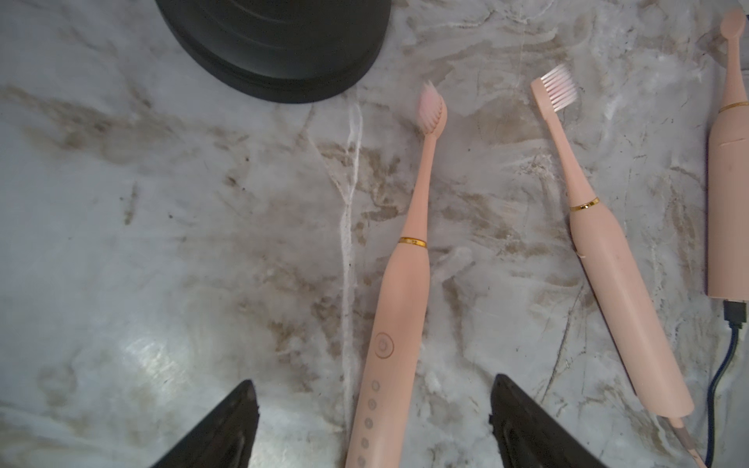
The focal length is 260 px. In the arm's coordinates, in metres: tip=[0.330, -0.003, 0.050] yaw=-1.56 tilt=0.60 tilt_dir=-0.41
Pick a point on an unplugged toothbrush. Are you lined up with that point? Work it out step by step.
Unplugged toothbrush: pixel (380, 418)
Where the gripper would land if it went straight down: (349, 354)
Gap right in the image ≈ 0.011 m
Gap up in the image ≈ -0.021 m
Image right, in the arm's axes = (cos(yaw), sin(yaw)) = (cos(-1.56), sin(-1.56)) = (0.011, -1.000)
Image up, in the arm's axes = (-sin(yaw), cos(yaw)) = (1.000, 0.011)
Move = gap right * image right + gap up * image up = 0.011 * (0.011, -1.000) + (-0.021) * (1.000, 0.011) = (-0.021, -0.011) m
Target = tip + move = (0.330, -0.003) + (-0.021, -0.011) = (0.309, -0.014) m
Length of the move = sqrt((-0.021)^2 + (-0.011)^2) = 0.024 m
Lined up (within 0.02 m)? 0.024 >= 0.02, so no
